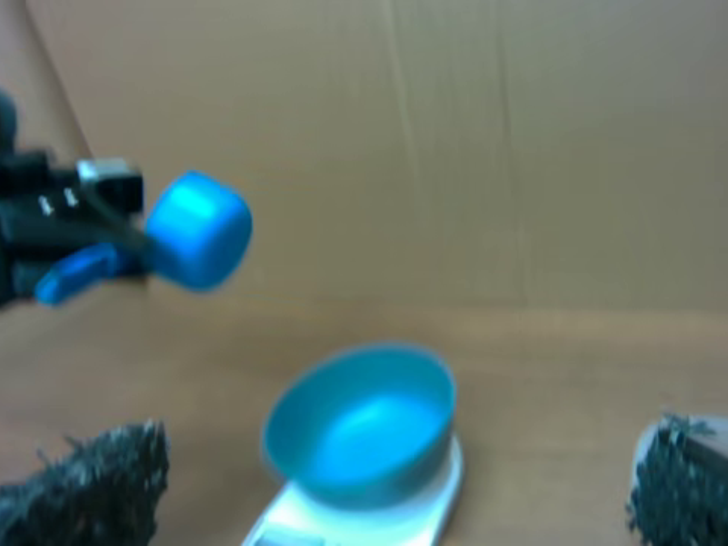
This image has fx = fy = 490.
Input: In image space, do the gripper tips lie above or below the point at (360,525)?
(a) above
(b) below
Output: (a) above
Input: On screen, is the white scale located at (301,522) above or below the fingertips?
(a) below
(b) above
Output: (a) below
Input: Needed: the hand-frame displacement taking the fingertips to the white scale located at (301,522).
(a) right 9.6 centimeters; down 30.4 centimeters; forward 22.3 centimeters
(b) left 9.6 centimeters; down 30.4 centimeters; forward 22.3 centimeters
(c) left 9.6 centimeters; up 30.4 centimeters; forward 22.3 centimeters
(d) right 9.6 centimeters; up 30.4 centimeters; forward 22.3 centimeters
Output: (b) left 9.6 centimeters; down 30.4 centimeters; forward 22.3 centimeters
